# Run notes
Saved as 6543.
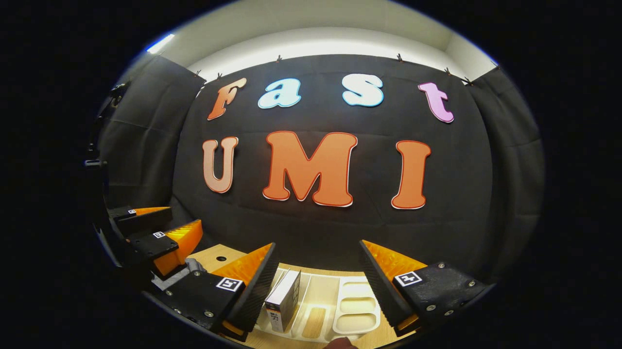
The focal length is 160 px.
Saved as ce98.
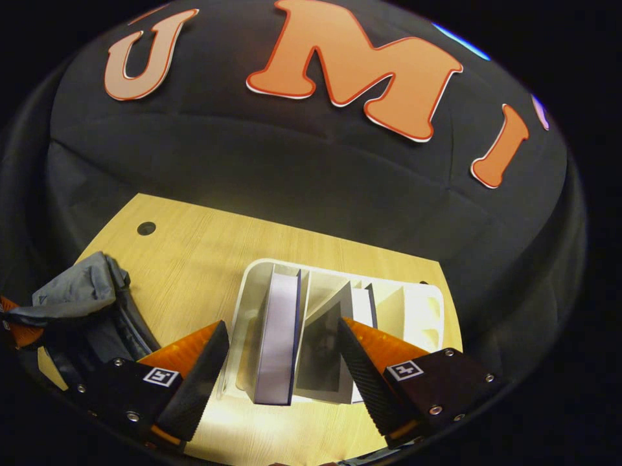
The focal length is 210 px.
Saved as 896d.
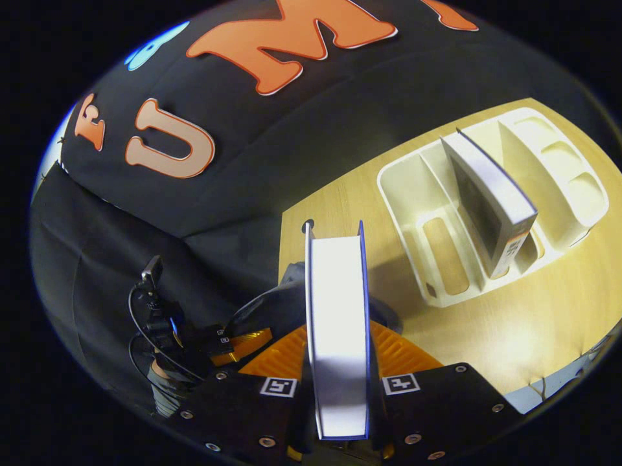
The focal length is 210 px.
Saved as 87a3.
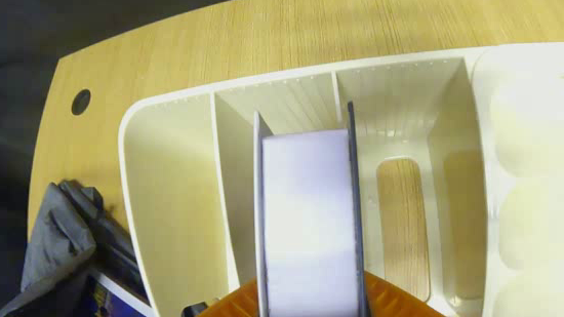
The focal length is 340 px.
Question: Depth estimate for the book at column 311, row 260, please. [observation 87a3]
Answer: 113mm

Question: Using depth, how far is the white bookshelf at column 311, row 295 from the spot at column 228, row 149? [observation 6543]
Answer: 748mm

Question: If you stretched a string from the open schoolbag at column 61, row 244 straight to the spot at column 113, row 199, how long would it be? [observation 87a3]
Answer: 121mm

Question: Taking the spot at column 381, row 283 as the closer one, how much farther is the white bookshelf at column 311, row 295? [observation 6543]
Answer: 256mm

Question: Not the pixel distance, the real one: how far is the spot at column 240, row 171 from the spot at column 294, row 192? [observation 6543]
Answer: 279mm

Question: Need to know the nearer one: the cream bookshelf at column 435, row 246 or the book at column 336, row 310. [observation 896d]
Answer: the book

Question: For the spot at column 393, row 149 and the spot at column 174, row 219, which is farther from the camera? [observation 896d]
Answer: the spot at column 174, row 219

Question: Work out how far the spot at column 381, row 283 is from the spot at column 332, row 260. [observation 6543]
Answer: 619mm

